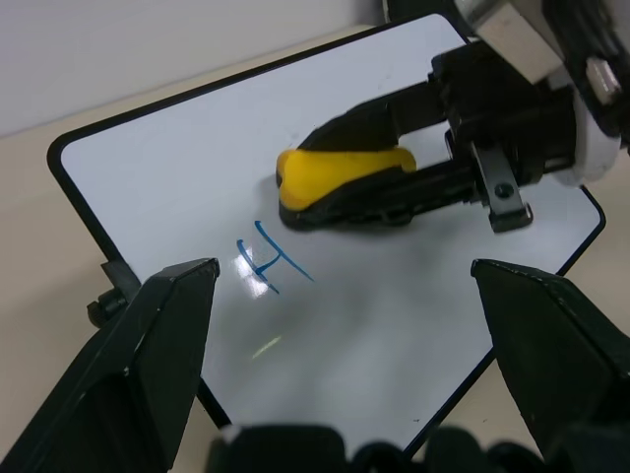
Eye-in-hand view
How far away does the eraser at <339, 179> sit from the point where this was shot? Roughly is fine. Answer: Roughly 18 centimeters
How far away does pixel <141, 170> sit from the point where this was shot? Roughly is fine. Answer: Roughly 17 centimeters
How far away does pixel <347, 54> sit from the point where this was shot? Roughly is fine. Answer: Roughly 24 centimeters
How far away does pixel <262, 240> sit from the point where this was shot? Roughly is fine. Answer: Roughly 18 centimeters
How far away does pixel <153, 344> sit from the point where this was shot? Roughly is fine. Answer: Roughly 6 centimeters
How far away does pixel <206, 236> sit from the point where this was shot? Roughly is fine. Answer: Roughly 17 centimeters
